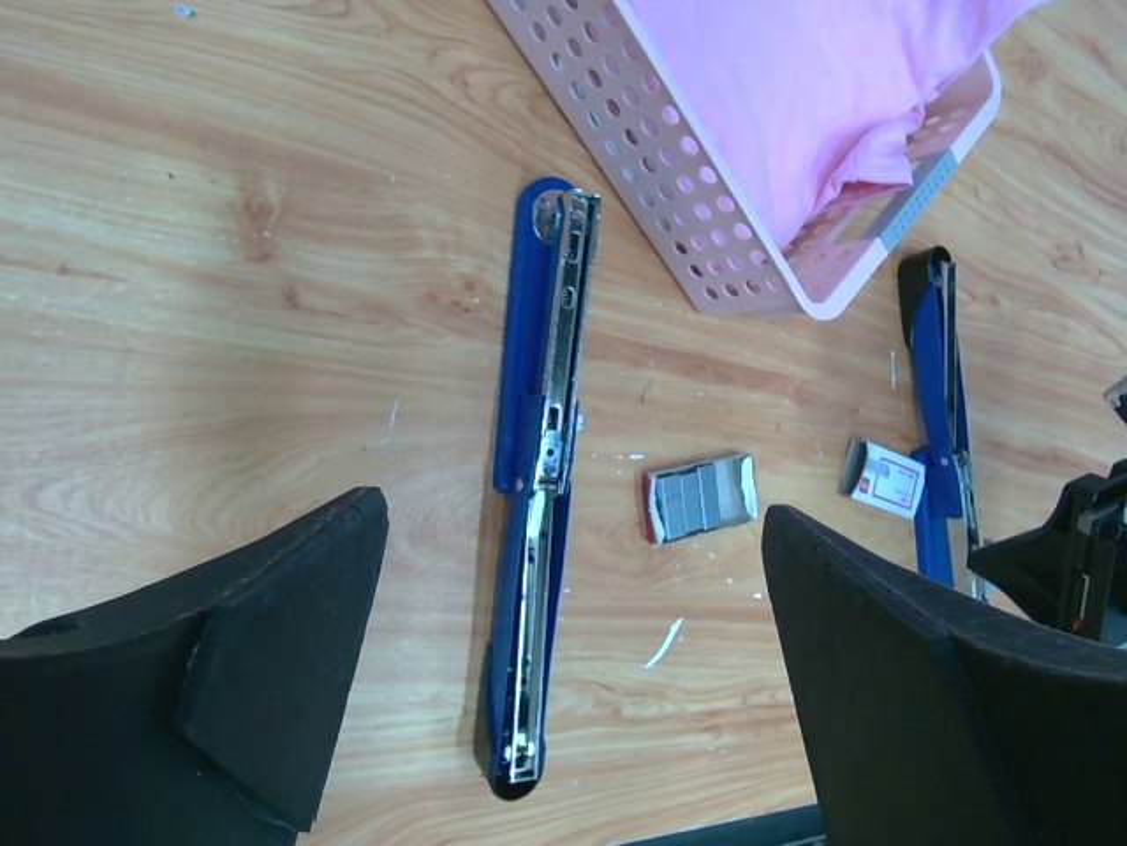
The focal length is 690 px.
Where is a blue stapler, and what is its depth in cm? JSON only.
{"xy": [557, 215], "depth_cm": 31.9}
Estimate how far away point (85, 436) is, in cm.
24.9
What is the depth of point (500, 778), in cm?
30.9
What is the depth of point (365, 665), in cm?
30.2
